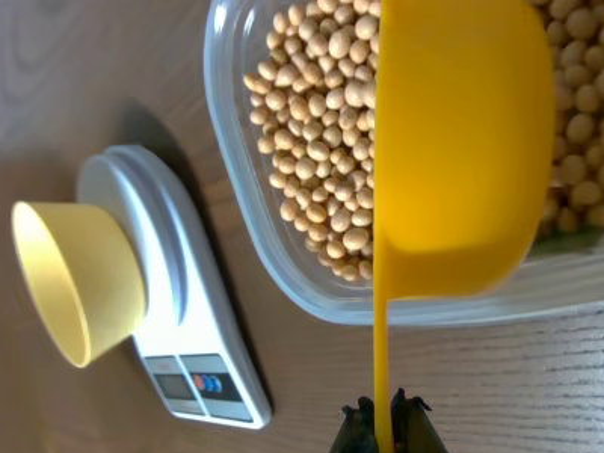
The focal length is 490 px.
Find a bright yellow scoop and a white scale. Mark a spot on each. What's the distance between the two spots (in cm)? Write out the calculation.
Bright yellow scoop: at (467, 110), depth ≈ 9.4 cm
White scale: at (195, 355), depth ≈ 35.9 cm
Gap in the image plane ≈ 17.4 cm
Depth gap = 35.9 - 9.4 = 26.5 cm
Distance = √(gap in the image plane² + depth gap²) = √(17.4² + 26.5²) = 31.7 cm
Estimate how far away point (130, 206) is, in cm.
32.0
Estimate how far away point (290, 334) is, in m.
0.309
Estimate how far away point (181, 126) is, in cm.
32.5
